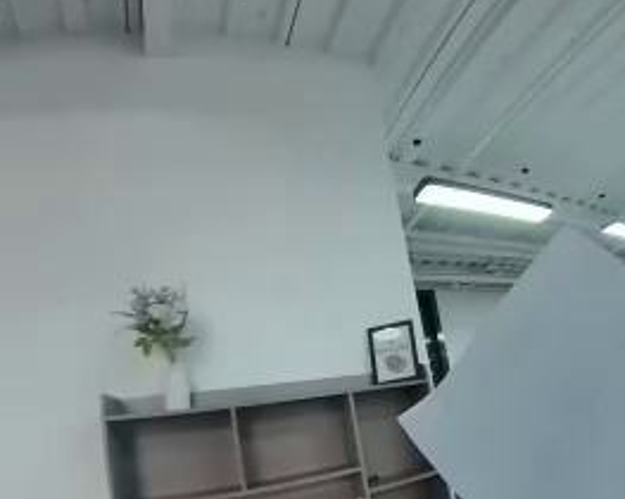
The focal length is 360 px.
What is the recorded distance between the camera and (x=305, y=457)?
0.965m

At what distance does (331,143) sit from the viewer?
161.4cm

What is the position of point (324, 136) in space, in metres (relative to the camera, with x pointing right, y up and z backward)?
(0.040, 0.491, -1.622)

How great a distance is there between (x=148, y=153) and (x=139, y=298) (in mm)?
672

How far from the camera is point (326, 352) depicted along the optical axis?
1147mm

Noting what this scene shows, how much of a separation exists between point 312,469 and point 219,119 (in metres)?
1.350

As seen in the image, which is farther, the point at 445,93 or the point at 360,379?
the point at 445,93

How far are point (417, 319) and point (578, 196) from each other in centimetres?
328.9

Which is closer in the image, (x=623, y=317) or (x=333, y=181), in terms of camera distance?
(x=623, y=317)

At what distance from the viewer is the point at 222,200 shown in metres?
1.343

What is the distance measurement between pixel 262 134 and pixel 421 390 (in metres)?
1.176

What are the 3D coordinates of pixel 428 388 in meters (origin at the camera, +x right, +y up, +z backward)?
(0.351, -0.427, -1.014)

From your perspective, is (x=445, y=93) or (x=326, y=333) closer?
(x=326, y=333)

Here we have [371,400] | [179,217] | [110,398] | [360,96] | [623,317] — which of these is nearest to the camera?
[623,317]

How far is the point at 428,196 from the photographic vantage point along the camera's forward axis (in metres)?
2.416

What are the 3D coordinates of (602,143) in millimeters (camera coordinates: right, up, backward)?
(2421, 1098, -2554)

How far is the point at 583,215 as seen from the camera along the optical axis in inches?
136.49

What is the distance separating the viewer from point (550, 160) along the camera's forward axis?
111.05 inches

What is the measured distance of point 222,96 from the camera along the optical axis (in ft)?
5.268

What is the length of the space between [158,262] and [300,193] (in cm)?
56.6

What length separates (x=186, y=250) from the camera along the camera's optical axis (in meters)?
1.224

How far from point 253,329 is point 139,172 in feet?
2.313

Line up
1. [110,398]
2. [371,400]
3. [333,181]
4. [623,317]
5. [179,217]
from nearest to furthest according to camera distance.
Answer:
[623,317]
[110,398]
[371,400]
[179,217]
[333,181]
